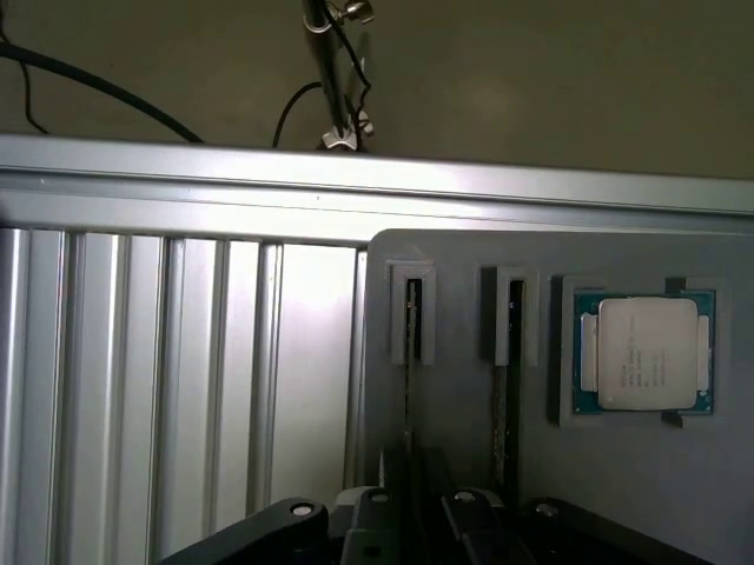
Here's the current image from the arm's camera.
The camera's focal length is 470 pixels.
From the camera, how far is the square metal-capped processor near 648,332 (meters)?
Approximately 0.170m.
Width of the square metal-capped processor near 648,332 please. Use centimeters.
3.7cm, roughly.
